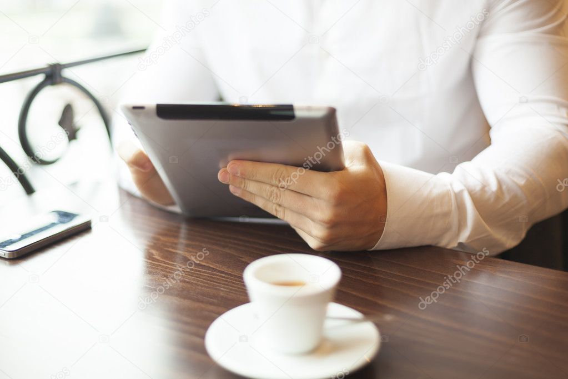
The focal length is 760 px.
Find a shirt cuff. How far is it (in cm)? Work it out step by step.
Pixel: (415, 208)
Edges: (411, 169), (418, 245)
Span in the image = √((418 − 411)² + (245 − 169)²) = 76 px
Real span ≈ 7.7 cm
Depth = focal length × real span / span in the image = 760 × 7.7 / 76 = 77.0 cm
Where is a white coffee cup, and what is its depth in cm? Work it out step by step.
Pixel: (291, 299)
Edges: (282, 352), (297, 254)
Span in the image = √((297 − 282)² + (352 − 254)²) = 99 px
Real span ≈ 7.3 cm
Depth = focal length × real span / span in the image = 760 × 7.3 / 99 = 56.0 cm
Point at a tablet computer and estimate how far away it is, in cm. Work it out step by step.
Pixel: (228, 140)
Edges: (146, 152), (341, 140)
Span in the image = √((341 − 146)² + (152 − 140)²) = 195 px
Real span ≈ 18.6 cm
Depth = focal length × real span / span in the image = 760 × 18.6 / 195 = 72.5 cm
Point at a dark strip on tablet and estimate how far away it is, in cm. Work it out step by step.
Pixel: (224, 111)
Edges: (156, 110), (293, 113)
Span in the image = √((293 − 156)² + (113 − 110)²) = 137 px
Real span ≈ 12.5 cm
Depth = focal length × real span / span in the image = 760 × 12.5 / 137 = 69.3 cm
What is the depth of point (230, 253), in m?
0.754
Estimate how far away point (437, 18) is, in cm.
97.5
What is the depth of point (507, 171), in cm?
80.9
